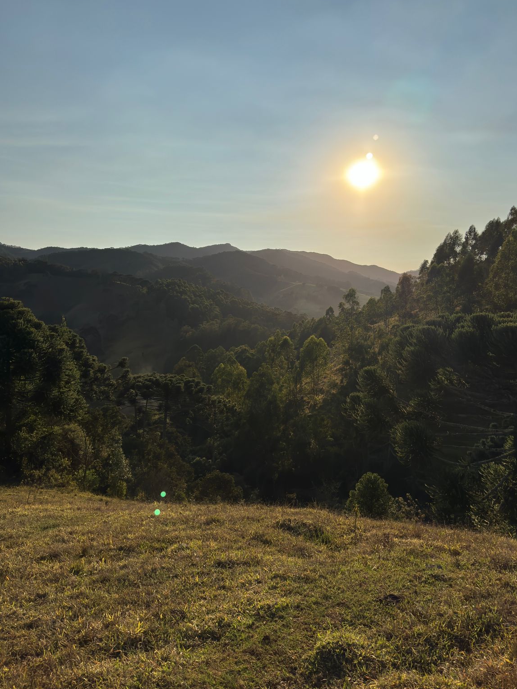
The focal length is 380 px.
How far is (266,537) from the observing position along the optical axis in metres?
10.2

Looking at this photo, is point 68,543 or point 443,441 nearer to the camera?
point 68,543

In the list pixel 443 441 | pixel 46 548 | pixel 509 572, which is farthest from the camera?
pixel 443 441

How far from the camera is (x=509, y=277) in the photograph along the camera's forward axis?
39351 mm

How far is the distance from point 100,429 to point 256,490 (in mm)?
16159

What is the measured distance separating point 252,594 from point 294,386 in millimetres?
52016

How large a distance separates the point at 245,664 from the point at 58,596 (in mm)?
4222

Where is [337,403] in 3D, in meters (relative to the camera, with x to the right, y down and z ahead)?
(10.74, 8.06, 51.03)

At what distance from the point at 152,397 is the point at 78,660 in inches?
1452

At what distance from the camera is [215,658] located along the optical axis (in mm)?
5514

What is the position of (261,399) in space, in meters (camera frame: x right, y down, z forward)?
(0.45, 7.18, 48.87)

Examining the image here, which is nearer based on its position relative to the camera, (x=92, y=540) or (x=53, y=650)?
(x=53, y=650)

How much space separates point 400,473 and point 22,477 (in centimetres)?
4076

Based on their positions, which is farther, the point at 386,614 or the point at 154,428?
the point at 154,428

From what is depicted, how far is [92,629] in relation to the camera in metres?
6.27

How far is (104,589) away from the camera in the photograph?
24.9 feet

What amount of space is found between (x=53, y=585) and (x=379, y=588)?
21.4 ft

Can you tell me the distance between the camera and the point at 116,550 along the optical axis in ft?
31.4

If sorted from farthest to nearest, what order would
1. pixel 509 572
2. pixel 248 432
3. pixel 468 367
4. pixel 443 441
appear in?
pixel 248 432 > pixel 443 441 > pixel 468 367 > pixel 509 572

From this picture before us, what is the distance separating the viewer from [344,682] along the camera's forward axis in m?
4.85

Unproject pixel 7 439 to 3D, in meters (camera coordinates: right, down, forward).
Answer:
(-14.70, 5.58, 22.36)

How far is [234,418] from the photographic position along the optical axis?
166 ft

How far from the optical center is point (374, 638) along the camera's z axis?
5.67 metres
